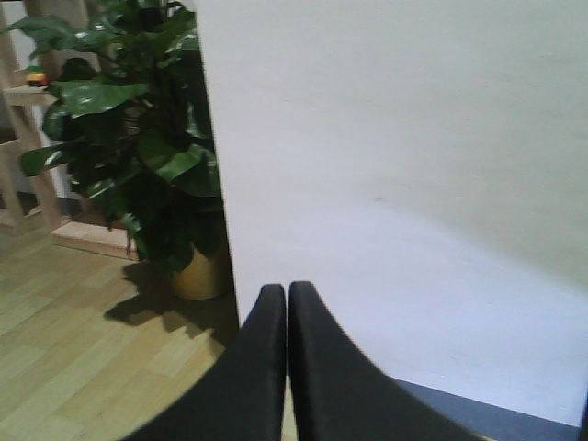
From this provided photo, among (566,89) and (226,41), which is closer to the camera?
(566,89)

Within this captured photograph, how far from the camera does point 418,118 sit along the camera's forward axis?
0.94 metres

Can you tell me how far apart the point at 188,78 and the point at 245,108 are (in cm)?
37.4

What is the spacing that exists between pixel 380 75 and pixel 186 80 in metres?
0.70

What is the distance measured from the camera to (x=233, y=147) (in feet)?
3.86

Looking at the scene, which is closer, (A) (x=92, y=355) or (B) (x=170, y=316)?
(A) (x=92, y=355)

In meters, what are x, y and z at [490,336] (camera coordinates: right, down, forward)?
(0.468, 0.310, 1.056)

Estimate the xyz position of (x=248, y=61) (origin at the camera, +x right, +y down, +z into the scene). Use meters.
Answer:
(-0.085, -0.325, 1.062)

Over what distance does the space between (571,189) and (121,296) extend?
1.64m

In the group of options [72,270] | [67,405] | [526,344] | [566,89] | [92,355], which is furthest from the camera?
[72,270]

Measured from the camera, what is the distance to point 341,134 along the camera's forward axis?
1.03m

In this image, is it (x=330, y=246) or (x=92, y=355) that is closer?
(x=330, y=246)

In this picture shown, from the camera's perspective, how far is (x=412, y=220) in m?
1.03

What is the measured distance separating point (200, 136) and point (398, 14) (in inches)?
27.46

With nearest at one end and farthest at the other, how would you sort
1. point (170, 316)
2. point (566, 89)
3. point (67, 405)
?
1. point (566, 89)
2. point (67, 405)
3. point (170, 316)

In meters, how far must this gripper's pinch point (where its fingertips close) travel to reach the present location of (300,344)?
0.03

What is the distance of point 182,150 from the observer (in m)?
1.38

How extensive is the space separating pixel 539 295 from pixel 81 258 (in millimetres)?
1975

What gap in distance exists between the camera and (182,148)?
139.8 centimetres

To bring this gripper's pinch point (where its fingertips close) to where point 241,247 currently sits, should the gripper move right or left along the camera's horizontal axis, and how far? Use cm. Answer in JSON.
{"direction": "left", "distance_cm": 12.6}

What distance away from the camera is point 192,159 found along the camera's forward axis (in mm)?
1330

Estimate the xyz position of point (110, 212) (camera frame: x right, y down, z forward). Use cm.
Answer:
(-54.5, 3.6, 143.2)

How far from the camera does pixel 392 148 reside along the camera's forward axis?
987mm

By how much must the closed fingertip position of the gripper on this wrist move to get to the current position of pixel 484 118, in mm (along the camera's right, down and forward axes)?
(382, -190, 765)

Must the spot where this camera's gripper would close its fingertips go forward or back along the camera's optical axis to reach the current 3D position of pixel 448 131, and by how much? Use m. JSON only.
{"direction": "forward", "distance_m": 0.803}

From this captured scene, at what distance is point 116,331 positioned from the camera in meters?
1.68

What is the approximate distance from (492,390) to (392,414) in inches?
48.40
